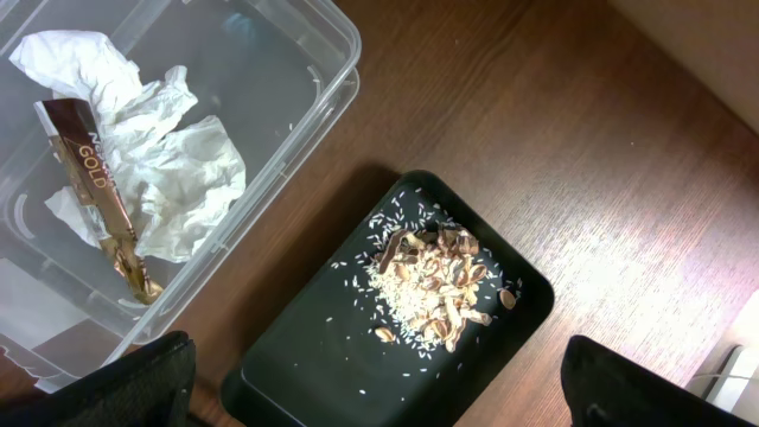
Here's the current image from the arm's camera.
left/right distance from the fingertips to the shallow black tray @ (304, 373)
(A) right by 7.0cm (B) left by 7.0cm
B
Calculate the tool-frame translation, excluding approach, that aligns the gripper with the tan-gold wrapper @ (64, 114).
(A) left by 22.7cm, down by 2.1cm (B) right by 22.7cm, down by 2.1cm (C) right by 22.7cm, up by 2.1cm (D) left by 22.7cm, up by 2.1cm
D
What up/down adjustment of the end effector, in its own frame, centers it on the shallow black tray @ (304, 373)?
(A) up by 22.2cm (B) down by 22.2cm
B
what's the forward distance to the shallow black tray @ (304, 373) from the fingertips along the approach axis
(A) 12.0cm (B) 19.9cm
B
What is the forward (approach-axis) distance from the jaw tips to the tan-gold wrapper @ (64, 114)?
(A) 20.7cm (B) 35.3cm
A
